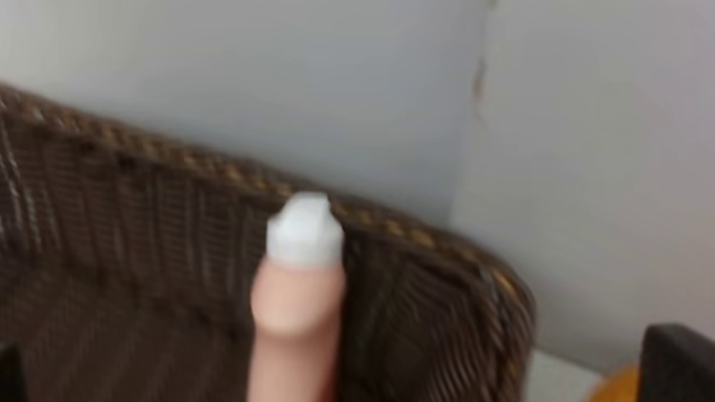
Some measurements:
<question>The dark basket seen at column 88, row 249: how far in front of the fingers, along the direction the hand points? Reply in plain English.</question>
<answer>Roughly 32.2cm ahead of the tips.</answer>
<question>How far do I need to slide sideways to line up with the dark basket seen at column 88, row 249? Reply in plain English.</question>
<answer>13.6cm to the left, roughly.</answer>
